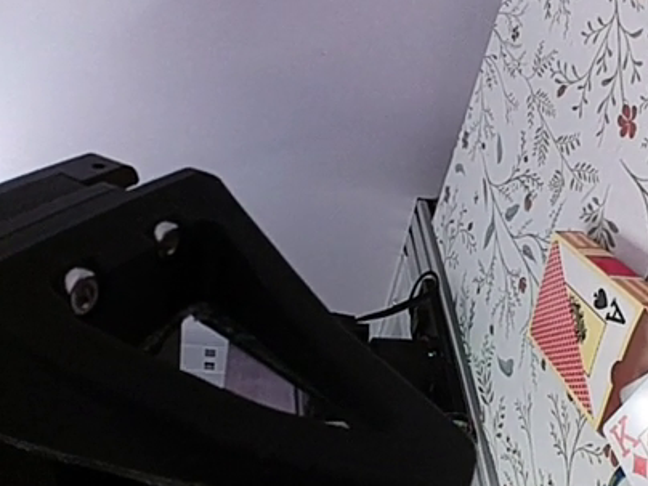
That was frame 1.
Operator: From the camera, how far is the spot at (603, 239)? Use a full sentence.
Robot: In this image, the depth of the spot at (603, 239) is roughly 10 in.
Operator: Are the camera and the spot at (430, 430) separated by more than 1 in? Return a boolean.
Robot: True
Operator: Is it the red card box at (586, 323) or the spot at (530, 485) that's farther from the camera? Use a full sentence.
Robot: Checking the red card box at (586, 323) against the spot at (530, 485), the farther from the camera turns out to be the spot at (530, 485).
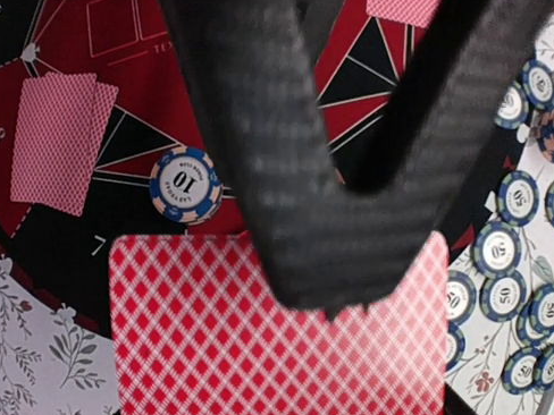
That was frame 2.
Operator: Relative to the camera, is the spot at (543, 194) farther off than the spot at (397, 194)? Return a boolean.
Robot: True
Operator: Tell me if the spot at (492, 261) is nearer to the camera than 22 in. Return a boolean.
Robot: True
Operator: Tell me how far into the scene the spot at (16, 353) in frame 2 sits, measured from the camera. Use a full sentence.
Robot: In camera coordinates, the spot at (16, 353) in frame 2 has a depth of 9 in.
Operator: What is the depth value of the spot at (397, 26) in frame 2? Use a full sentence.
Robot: From where the picture was taken, the spot at (397, 26) in frame 2 is about 9 in away.
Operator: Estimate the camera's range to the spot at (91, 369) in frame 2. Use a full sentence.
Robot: The distance between the lens and the spot at (91, 369) in frame 2 is 9 in.
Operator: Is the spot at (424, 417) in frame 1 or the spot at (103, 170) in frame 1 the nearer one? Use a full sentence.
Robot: Comparing how far the spot at (424, 417) in frame 1 and the spot at (103, 170) in frame 1 are from the camera, the nearer is the spot at (424, 417) in frame 1.
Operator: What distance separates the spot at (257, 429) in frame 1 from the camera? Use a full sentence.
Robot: The distance from the camera to the spot at (257, 429) in frame 1 is 3 in.
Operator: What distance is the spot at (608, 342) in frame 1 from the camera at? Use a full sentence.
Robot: By my estimate, the spot at (608, 342) in frame 1 is 8 in from the camera.
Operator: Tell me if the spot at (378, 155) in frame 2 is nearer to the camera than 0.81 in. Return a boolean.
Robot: False
